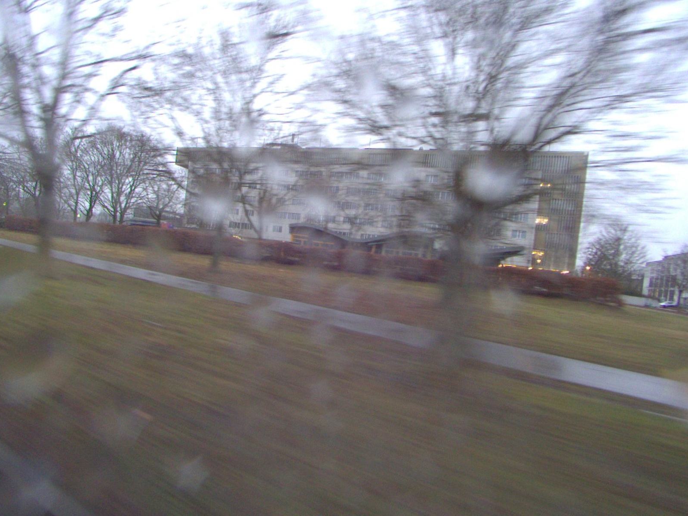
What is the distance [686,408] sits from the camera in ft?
18.1

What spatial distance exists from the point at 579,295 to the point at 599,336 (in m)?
17.9

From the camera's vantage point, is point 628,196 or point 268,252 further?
point 268,252

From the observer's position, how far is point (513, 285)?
3187 centimetres

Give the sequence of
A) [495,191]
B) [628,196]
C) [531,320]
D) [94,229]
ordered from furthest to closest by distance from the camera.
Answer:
[94,229] → [531,320] → [628,196] → [495,191]

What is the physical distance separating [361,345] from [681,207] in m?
12.1

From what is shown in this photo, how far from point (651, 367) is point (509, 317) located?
7.99 meters

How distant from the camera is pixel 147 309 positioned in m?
7.60

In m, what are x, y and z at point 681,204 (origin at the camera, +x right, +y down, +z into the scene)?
(10.21, -1.55, 13.47)

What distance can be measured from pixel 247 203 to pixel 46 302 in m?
14.7

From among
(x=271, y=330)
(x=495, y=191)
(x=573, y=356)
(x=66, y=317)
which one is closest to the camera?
(x=495, y=191)

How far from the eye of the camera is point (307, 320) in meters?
9.26

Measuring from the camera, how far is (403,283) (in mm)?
32902

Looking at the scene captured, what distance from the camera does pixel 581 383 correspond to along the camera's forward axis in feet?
20.9

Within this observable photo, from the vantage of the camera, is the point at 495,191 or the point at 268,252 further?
the point at 268,252

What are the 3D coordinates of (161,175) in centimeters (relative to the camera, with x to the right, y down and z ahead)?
(-849, -369, 1945)

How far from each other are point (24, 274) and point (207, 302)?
502 cm

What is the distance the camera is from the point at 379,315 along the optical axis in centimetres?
1143

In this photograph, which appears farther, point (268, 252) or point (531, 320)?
point (268, 252)

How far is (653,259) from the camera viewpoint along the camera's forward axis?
60.5 m

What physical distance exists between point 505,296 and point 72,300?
28.2 metres

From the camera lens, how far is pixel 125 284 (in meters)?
11.2

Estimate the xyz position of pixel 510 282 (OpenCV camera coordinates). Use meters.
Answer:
(12.26, 1.74, 31.98)
